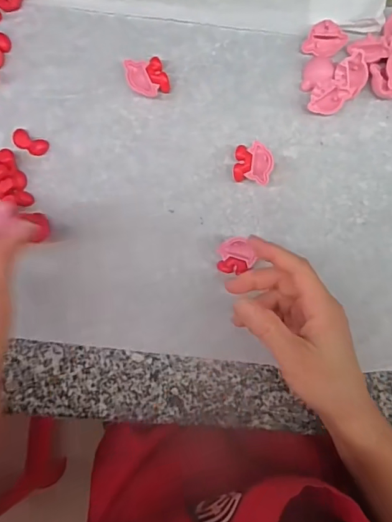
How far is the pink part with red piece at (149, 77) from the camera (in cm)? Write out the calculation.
Edge pixels: (125, 76), (168, 76)
Actual size ≈ 3.8 cm
Size in the image = 168 - 125 = 43 px
Focal length ≈ 420 px
Distance = focal length * actual size / size in the image = 420 * 3.8 / 43 = 37.1 cm
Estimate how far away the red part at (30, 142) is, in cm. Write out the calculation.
Edge pixels: (12, 133), (47, 152)
Actual size ≈ 3.5 cm
Size in the image = sqrt((47 - 12)^2 + (152 - 133)^2) = 40 px
Distance = focal length * actual size / size in the image = 420 * 3.5 / 40 = 36.8 cm
